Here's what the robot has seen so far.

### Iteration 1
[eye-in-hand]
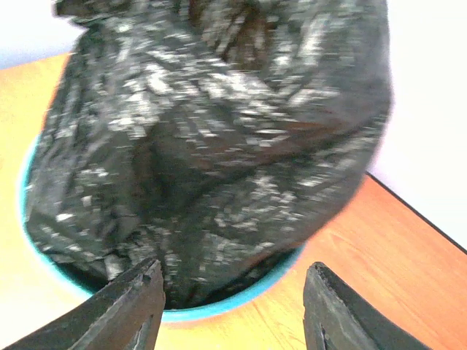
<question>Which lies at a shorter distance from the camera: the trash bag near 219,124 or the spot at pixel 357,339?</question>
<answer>The spot at pixel 357,339.</answer>

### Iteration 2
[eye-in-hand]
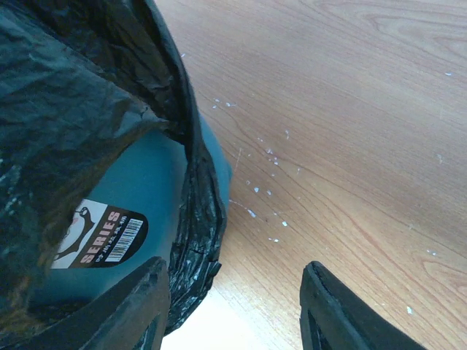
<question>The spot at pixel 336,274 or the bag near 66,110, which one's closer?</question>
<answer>The bag near 66,110.</answer>
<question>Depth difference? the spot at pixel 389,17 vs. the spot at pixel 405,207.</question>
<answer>6 centimeters.</answer>
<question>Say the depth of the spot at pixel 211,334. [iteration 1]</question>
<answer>42 centimeters.</answer>
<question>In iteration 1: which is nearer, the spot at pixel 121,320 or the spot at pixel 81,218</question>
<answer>The spot at pixel 121,320.</answer>
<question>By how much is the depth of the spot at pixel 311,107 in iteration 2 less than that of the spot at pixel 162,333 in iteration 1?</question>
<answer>11 centimeters.</answer>
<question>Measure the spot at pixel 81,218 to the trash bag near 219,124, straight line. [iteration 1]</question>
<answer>10 centimeters.</answer>
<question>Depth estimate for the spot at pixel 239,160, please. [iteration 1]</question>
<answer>14 centimeters.</answer>
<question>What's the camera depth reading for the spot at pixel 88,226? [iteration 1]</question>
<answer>16 centimeters.</answer>
